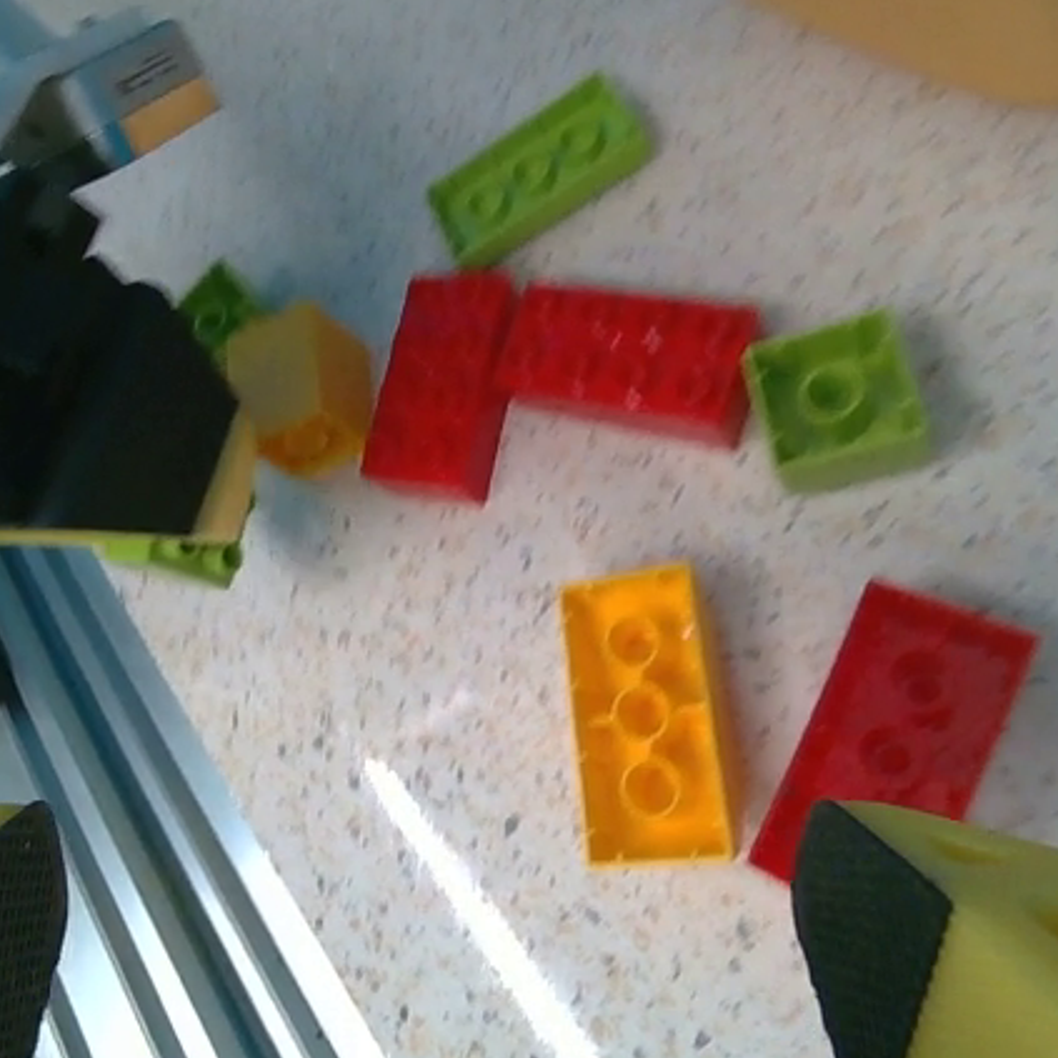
What's the length of the vector from the red lego seen at (x=906, y=719) to the green brick seen at (x=586, y=143)? Use centimetres. Tell me briefly.
Looks like 18.0 cm.
Width across the yellow brick seen at (x=656, y=761), please. Use centimetres. Tell me briefly.
It measures about 3.3 cm.
Give the true size of the green brick seen at (x=586, y=143) along its longest axis. Use centimetres. Tell me briefly.
6.4 cm, roughly.
What does the yellow brick seen at (x=656, y=761) measure lengthwise? Use centimetres. Tell me briefly.
close to 6.2 cm
